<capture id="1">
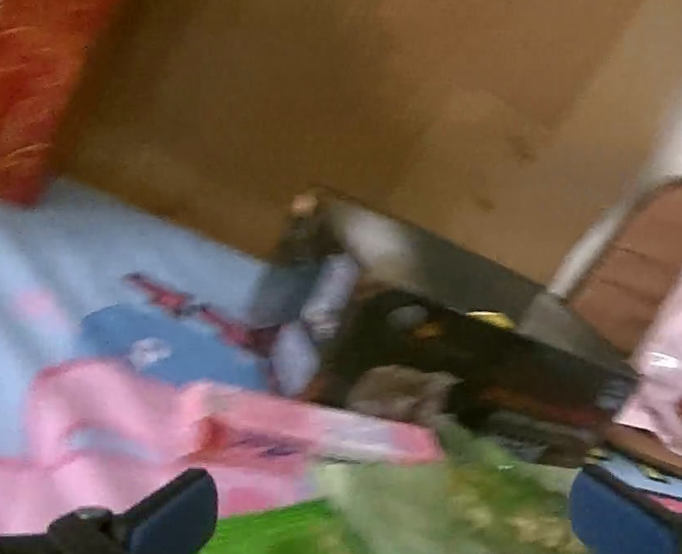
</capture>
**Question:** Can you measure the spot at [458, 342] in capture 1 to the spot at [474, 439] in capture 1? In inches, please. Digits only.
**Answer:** 2.5

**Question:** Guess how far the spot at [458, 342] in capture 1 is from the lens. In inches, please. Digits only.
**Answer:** 10.3

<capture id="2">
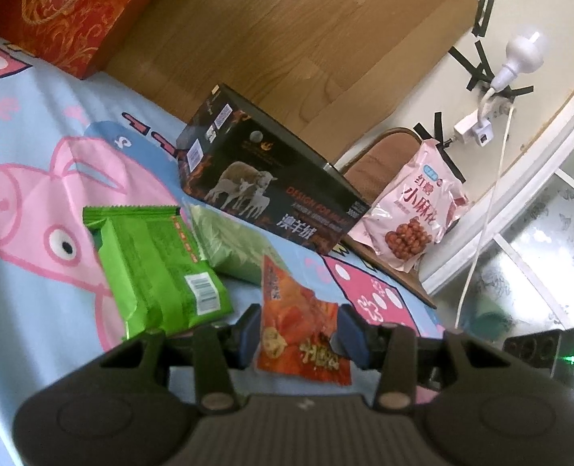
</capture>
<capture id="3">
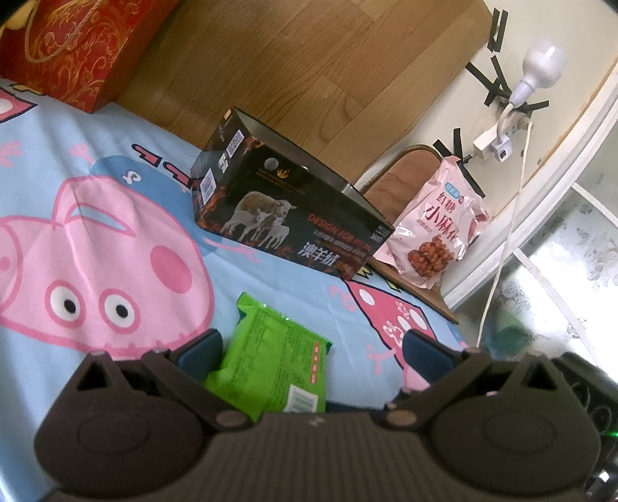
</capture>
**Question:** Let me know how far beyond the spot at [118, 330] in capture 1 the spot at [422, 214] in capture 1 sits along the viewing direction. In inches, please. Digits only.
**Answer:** 8.5

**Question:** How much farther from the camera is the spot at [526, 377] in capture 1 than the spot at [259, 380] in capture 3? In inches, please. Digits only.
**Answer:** 6.2

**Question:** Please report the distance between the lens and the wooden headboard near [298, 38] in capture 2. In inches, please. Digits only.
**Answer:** 14.3

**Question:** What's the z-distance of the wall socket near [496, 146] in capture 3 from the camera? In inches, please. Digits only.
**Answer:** 16.8

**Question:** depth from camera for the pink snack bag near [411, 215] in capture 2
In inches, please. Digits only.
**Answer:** 19.3

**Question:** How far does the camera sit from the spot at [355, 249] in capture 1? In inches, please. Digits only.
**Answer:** 10.2

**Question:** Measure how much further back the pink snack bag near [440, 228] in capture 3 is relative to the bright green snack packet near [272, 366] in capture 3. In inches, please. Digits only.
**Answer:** 12.8

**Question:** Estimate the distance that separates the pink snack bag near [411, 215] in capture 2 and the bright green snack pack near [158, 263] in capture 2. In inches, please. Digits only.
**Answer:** 17.8

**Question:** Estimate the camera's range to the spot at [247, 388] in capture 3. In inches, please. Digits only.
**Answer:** 4.8

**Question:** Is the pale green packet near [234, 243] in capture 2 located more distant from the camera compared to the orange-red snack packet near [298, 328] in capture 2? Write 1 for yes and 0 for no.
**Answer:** 1

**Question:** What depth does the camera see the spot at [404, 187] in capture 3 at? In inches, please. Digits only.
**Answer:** 19.5

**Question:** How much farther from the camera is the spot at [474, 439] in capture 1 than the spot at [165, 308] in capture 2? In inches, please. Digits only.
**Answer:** 6.6

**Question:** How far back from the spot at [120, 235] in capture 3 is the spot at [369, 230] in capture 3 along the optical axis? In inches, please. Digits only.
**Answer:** 5.8

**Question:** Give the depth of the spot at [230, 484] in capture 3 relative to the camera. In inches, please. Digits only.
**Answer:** 1.5

